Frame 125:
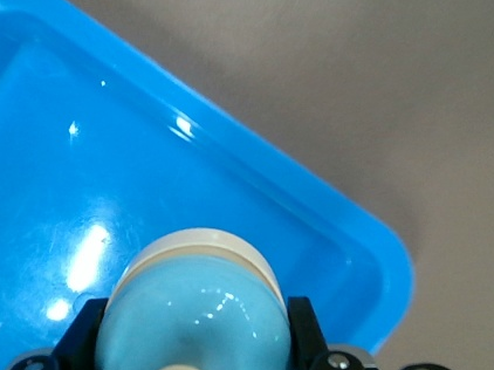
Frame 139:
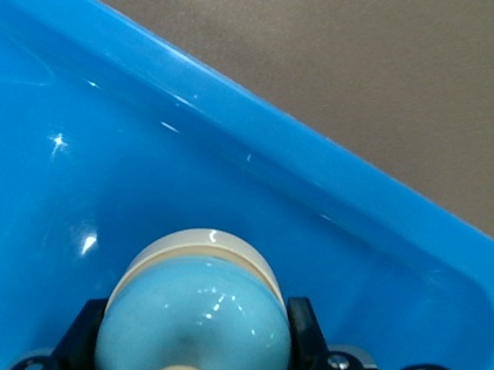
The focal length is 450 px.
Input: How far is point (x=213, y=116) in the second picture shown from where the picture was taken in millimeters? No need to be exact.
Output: The depth of point (x=213, y=116) in the second picture shown is 140 millimeters.
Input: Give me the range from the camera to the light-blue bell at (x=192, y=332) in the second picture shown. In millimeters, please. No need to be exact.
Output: Looking through the camera, the light-blue bell at (x=192, y=332) in the second picture shown is about 120 millimeters away.
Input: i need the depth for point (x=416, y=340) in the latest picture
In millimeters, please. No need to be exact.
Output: The range from the camera to point (x=416, y=340) in the latest picture is 182 millimeters.
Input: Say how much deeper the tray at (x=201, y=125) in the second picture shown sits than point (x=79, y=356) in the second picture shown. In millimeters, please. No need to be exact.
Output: The tray at (x=201, y=125) in the second picture shown sits deeper in the scene than point (x=79, y=356) in the second picture shown, by 27 millimeters.
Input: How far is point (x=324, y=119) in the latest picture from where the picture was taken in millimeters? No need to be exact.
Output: The depth of point (x=324, y=119) in the latest picture is 173 millimeters.
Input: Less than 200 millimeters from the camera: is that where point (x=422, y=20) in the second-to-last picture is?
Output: No
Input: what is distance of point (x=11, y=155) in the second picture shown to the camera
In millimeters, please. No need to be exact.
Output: Along the camera's viewing axis, point (x=11, y=155) in the second picture shown is 167 millimeters out.
